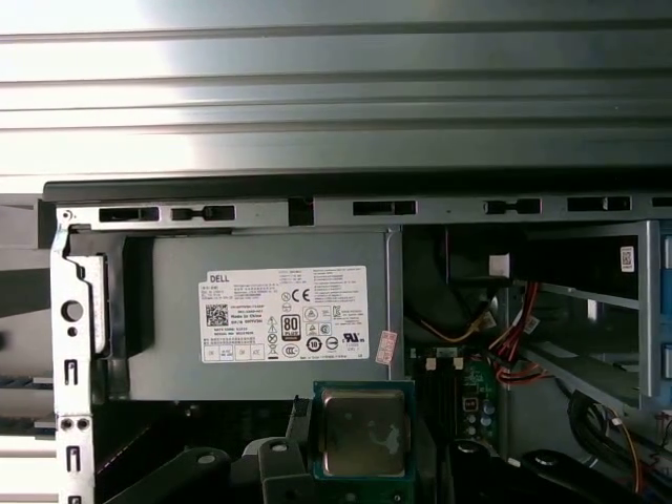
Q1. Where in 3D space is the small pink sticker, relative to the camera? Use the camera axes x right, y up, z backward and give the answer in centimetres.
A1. [2.4, -3.7, -19.0]

